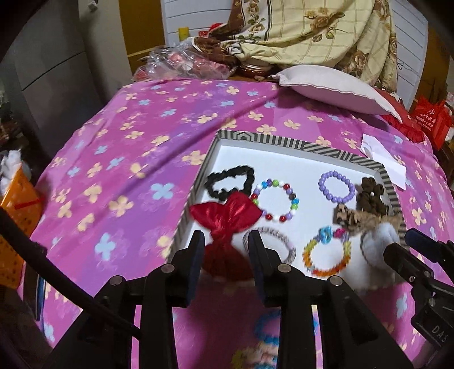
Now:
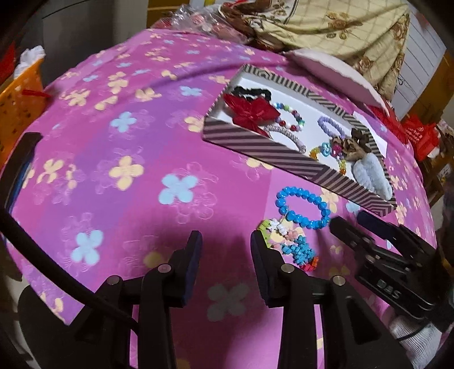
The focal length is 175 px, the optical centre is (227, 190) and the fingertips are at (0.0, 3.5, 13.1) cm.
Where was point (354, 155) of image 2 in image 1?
[362, 229]
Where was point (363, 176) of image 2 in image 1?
[373, 255]
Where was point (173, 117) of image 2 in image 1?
[146, 241]
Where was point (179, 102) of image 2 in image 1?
[150, 213]
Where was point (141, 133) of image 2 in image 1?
[121, 264]
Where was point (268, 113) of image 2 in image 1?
[245, 216]
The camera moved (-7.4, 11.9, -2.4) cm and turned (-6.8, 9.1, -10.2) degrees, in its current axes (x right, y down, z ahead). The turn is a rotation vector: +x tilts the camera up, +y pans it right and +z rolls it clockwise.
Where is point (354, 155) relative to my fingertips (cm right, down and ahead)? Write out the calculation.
Same point in image 1: (362, 229)
Lens distortion: too large to triangulate
Depth by eye ~ 23.6 cm
Right of the camera ~ 21.6 cm
Down from the camera ~ -6.1 cm
From the fingertips = (right, down, depth) - fingertips = (21.6, -6.1, 23.6) - (0.0, 3.5, 13.1) = (21.6, -9.6, 10.5) cm
Would closing now pinch that exact spot? no
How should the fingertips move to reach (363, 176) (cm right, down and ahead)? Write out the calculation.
Same point in image 1: (373, 255)
Lens distortion: too large to triangulate
Depth by eye ~ 22.3 cm
Right of the camera ~ 22.5 cm
Down from the camera ~ -2.3 cm
From the fingertips = (right, down, depth) - fingertips = (22.5, -2.3, 22.3) - (0.0, 3.5, 13.1) = (22.5, -5.8, 9.2) cm
Would closing now pinch that exact spot? no
